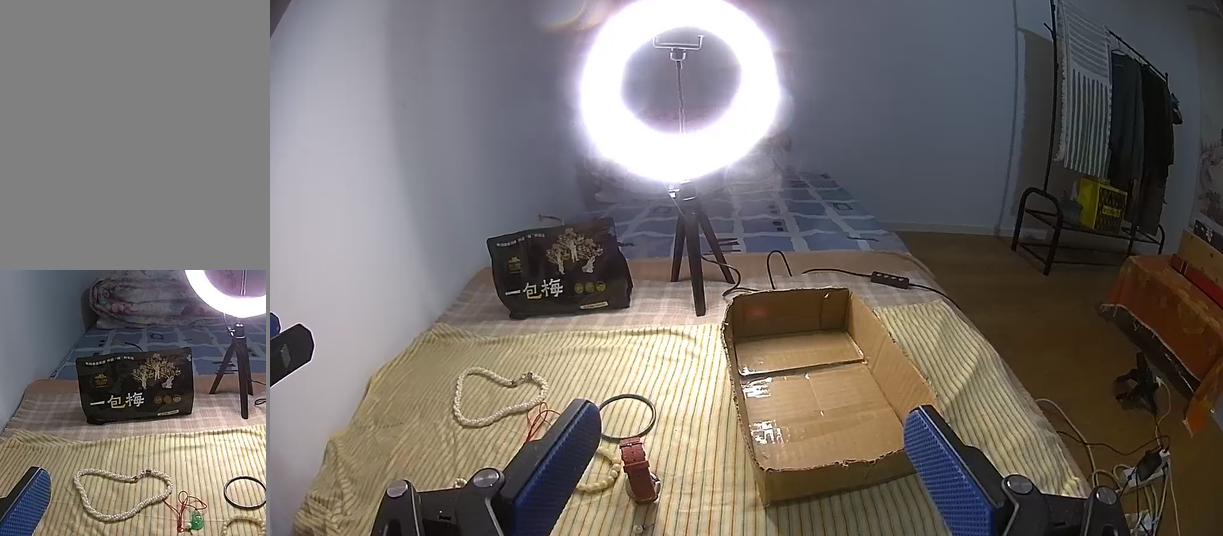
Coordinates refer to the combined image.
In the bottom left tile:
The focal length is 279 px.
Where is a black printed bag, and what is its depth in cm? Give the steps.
Position in the image: (136, 385)
Edges: (79, 391), (193, 379)
Size in pixels = sqrt((193 - 79)**2 + (391 - 379)**2) = 115 px
True size ~ 24.0 cm
Depth = focal length * true size / size in pixels = 279 * 24.0 / 115 = 58.2 cm
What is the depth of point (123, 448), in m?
0.51
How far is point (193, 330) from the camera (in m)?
1.26
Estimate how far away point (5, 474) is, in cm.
42.2
